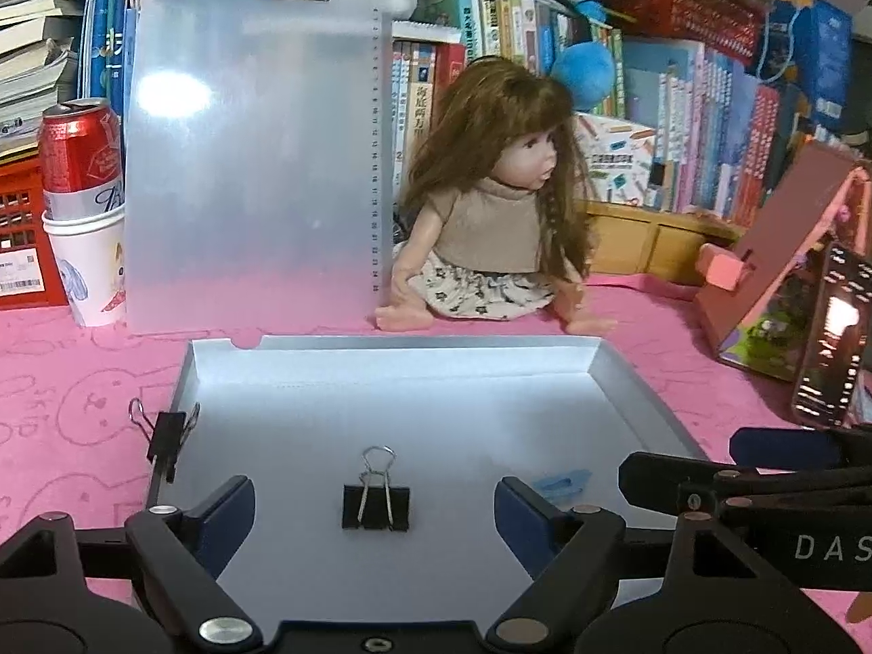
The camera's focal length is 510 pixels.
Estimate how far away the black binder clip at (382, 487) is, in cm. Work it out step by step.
Actual size ≈ 3.2 cm
Edge pixels: (345, 486), (408, 489)
Apparent size = √((408 - 345)² + (489 - 486)²) = 63 px
Distance from the camera = focal length × actual size / apparent size = 510 × 3.2 / 63 = 25.9 cm
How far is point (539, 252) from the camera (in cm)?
42.6
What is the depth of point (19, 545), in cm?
7.2
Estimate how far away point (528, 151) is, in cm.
36.4
